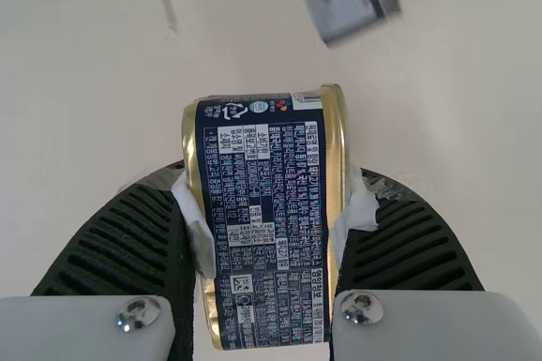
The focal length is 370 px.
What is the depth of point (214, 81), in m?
0.200
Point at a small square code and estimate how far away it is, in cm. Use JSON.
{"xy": [242, 283], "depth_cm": 10.9}
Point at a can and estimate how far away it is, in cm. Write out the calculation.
Location: (305, 261)
Edge pixels: (261, 95), (281, 345)
Size in the image = sqrt((281 - 261)**2 + (345 - 95)**2) = 251 px
Actual size ~ 7.8 cm
Depth = focal length * actual size / size in the image = 370 * 7.8 / 251 = 11.5 cm
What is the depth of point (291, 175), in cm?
10.1
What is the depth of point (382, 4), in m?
0.210
